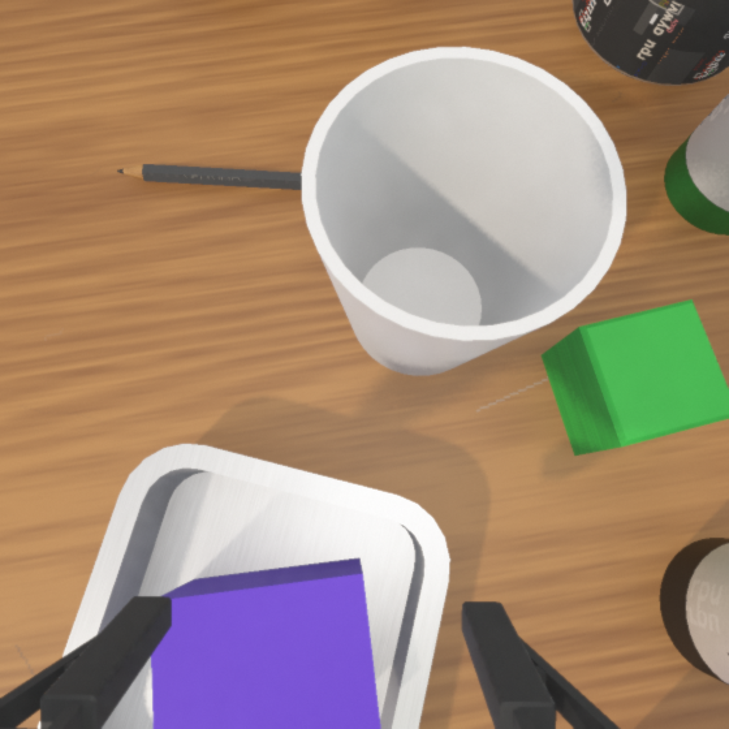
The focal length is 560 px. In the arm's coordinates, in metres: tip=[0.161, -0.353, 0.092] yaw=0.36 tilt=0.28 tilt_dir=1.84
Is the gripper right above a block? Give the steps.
Block: at (268, 651)
Spot straight below the gripper: (319, 605)
Gap right in the picture ≈ -0.012 m
Gap up in the picture ≈ -0.010 m
Picture right, in the arm's axes = (cos(yaw), sin(yaw)) = (cos(0.36), sin(0.36)) = (0.936, 0.352)
Picture up, in the arm's axes = (-sin(yaw), cos(yaw)) = (-0.352, 0.936)
Move = gap right · picture right + gap up · picture up = -0.012 · (0.936, 0.352) + (-0.010) · (-0.352, 0.936) = (-0.008, -0.014) m
Target = tip + move = (0.161, -0.353) + (-0.008, -0.014) = (0.153, -0.367) m
Distance to move = √((-0.008)² + (-0.014)²) = 0.016 m
Lined up (within 0.02 m)? 0.016 < 0.02, so yes
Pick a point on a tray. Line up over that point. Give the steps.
Tray: at (264, 533)
Spot straight below the gripper: (319, 605)
Gap right in the picture ≈ -0.020 m
Gap up in the picture ≈ 0.014 m
Picture right, in the arm's axes = (cos(yaw), sin(yaw)) = (cos(0.36), sin(0.36)) = (0.936, 0.352)
Picture up, in the arm's axes = (-sin(yaw), cos(yaw)) = (-0.352, 0.936)
Move = gap right · picture right + gap up · picture up = -0.020 · (0.936, 0.352) + 0.014 · (-0.352, 0.936) = (-0.024, 0.006) m
Target = tip + move = (0.161, -0.353) + (-0.024, 0.006) = (0.137, -0.347) m
Distance to move = √((-0.024)² + 0.006²) = 0.025 m
Lined up before moving (within 0.02 m)? 0.025 ≥ 0.02, so no
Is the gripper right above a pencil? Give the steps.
Pencil: at (215, 176)
Spot straight below the gripper: (319, 605)
Gap right in the picture ≈ -0.046 m
Gap up in the picture ≈ 0.141 m
Picture right, in the arm's axes = (cos(yaw), sin(yaw)) = (cos(0.36), sin(0.36)) = (0.936, 0.352)
Picture up, in the arm's axes = (-sin(yaw), cos(yaw)) = (-0.352, 0.936)
Move = gap right · picture right + gap up · picture up = -0.046 · (0.936, 0.352) + 0.141 · (-0.352, 0.936) = (-0.093, 0.116) m
Target = tip + move = (0.161, -0.353) + (-0.093, 0.116) = (0.068, -0.237) m
Distance to move = √((-0.093)² + 0.116²) = 0.149 m
Lined up (within 0.02 m)? 0.149 ≥ 0.02, so no
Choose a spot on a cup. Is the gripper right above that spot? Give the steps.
Cup: at (460, 203)
Spot straight below the gripper: (319, 605)
Gap right in the picture ≈ 0.040 m
Gap up in the picture ≈ 0.117 m
Picture right, in the arm's axes = (cos(yaw), sin(yaw)) = (cos(0.36), sin(0.36)) = (0.936, 0.352)
Picture up, in the arm's axes = (-sin(yaw), cos(yaw)) = (-0.352, 0.936)
Move = gap right · picture right + gap up · picture up = 0.040 · (0.936, 0.352) + 0.117 · (-0.352, 0.936) = (-0.004, 0.124) m
Target = tip + move = (0.161, -0.353) + (-0.004, 0.124) = (0.157, -0.229) m
Distance to move = √((-0.004)² + 0.124²) = 0.124 m
Lined up (within 0.02 m)? 0.124 ≥ 0.02, so no
